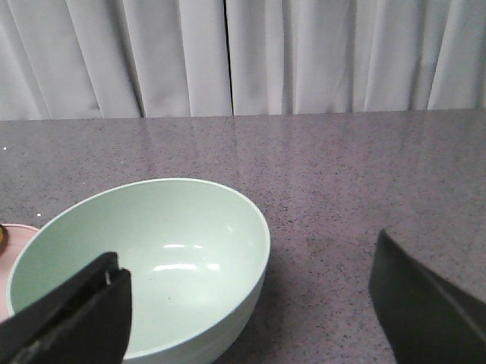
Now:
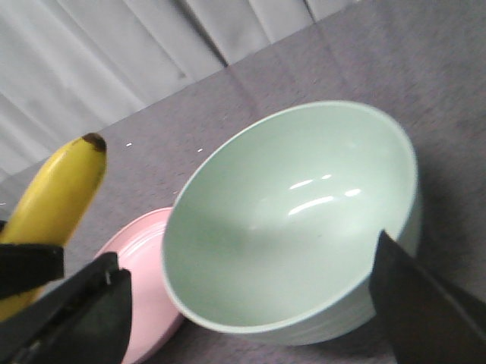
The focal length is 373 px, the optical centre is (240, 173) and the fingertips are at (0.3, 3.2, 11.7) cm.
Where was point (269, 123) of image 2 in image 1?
[163, 184]
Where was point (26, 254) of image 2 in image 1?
out of view
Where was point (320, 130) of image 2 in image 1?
[208, 206]
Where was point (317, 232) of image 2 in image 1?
[168, 294]
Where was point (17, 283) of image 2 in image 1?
out of view
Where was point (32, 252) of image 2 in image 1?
out of view
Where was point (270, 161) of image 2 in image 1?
[154, 216]
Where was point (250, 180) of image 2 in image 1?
[128, 228]
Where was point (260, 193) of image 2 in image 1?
[131, 243]
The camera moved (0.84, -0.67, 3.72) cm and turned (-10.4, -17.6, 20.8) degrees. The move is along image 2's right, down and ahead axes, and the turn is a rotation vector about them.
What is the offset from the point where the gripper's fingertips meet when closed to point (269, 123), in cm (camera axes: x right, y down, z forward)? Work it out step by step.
In image 1: (163, 184)
Lens distortion: small
Corrected for the turn = (163, 184) rotated by (10.4, 17.6, -20.8) degrees = (273, 123)
Shift in x = 273 − 269 = 4 px, too small to triangulate
Depth by eye ≈ 34.4 cm
Right of the camera = (x − centre x) × depth / focal length = (269 − 240) × 34.4 / 373 = 2.7 cm
Down from the camera = (y − centre y) × depth / focal length = (123 − 173) × 34.4 / 373 = -4.6 cm
Offset = (right, down, depth) − fingertips = (2.7, -4.6, 34.4) − (0.3, 3.2, 11.7) = (2.4, -7.8, 22.7) cm
Between the fingers? no
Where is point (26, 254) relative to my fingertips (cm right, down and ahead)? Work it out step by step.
In image 1: out of view, so can't triangulate
Depth by eye ≈ 21.7 cm
Right of the camera ≈ -12.3 cm
Down from the camera ≈ 4.7 cm
Offset = (right, down, depth) − fingertips = (-12.3, 4.7, 21.7) − (0.3, 3.2, 11.7) = (-12.6, 1.5, 10.0) cm
Between the fingers? no
